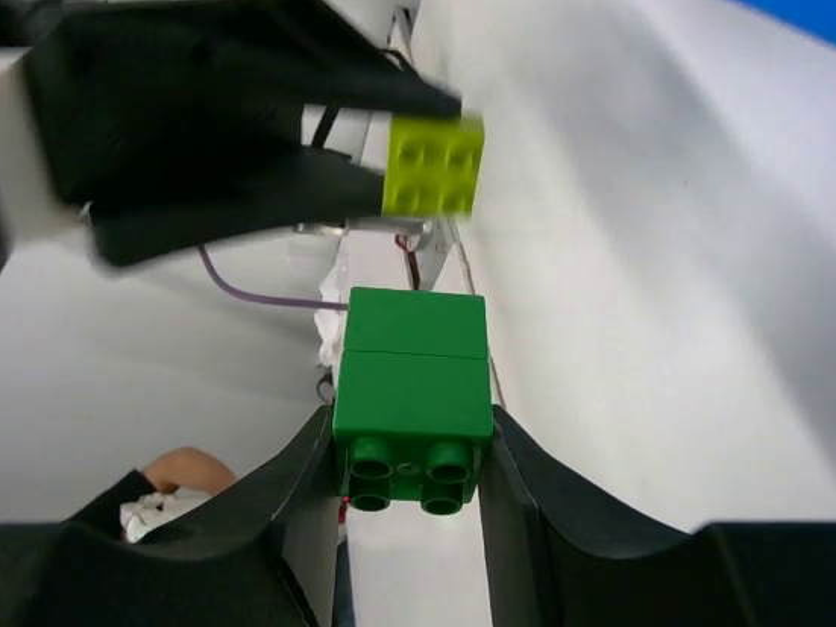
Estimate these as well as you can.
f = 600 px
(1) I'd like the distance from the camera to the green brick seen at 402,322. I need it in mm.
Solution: 133 millimeters
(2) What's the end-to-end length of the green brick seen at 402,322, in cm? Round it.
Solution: 3 centimeters
